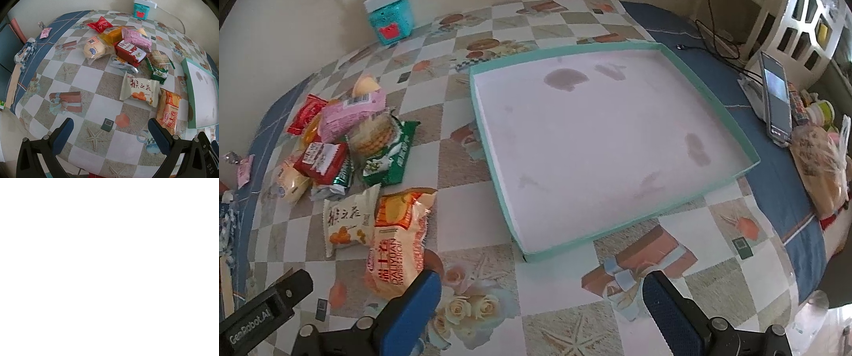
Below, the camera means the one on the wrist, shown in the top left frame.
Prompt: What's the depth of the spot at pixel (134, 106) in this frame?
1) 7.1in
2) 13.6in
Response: 1

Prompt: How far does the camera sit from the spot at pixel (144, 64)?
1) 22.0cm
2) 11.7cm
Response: 1

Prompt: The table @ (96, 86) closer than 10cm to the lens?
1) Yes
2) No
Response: 2

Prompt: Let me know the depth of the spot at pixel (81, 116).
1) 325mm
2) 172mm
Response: 2

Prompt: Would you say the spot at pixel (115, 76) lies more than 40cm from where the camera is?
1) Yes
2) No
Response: 2

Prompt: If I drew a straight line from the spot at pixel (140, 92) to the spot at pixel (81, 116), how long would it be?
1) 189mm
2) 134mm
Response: 2

